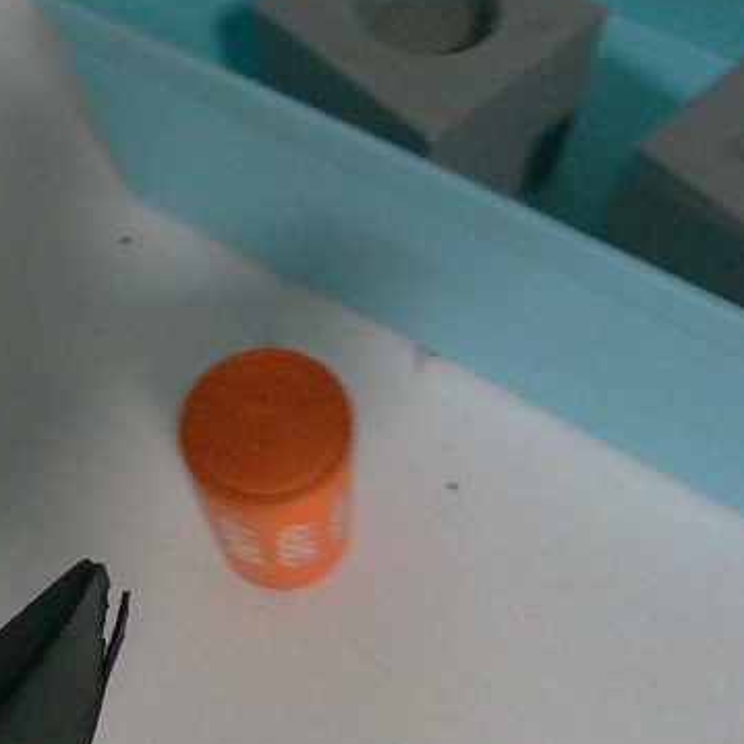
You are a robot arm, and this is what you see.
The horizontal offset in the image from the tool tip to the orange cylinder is 2.8 centimetres left.
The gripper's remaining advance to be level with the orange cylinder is 10.1 centimetres.
